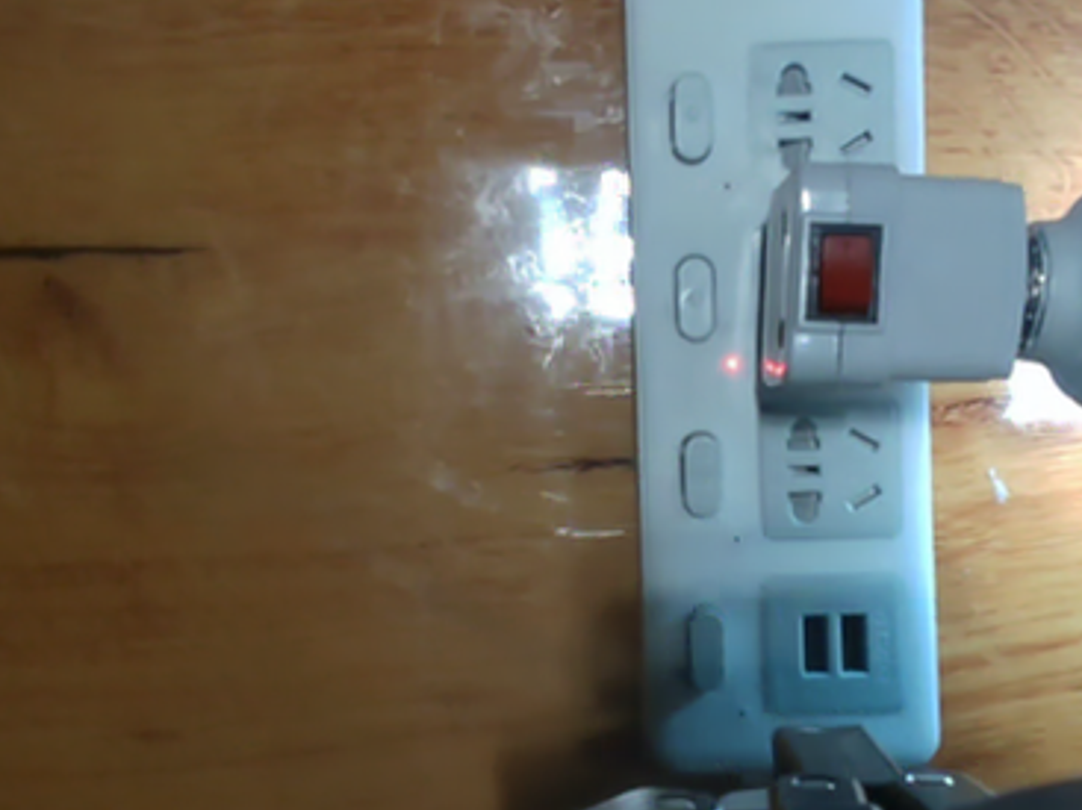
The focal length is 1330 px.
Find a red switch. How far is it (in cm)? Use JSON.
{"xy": [850, 251], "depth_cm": 25.3}
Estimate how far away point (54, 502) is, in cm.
35.3
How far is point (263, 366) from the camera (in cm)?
35.1
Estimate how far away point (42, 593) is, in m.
0.353
